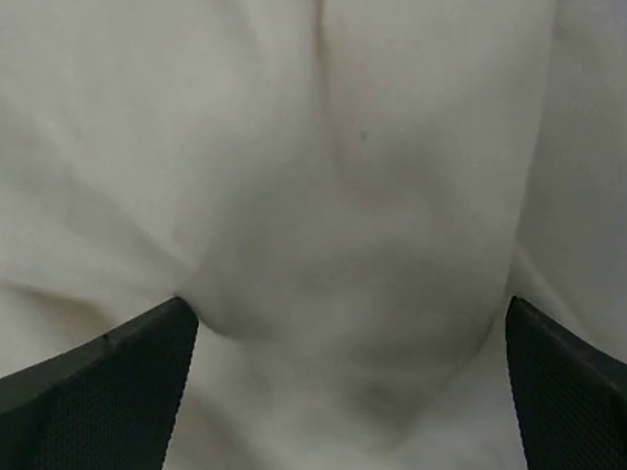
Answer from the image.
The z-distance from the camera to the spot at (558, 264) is 16.1cm.
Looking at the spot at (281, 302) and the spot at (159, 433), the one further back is the spot at (281, 302).
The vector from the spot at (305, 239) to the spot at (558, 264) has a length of 7.0cm.
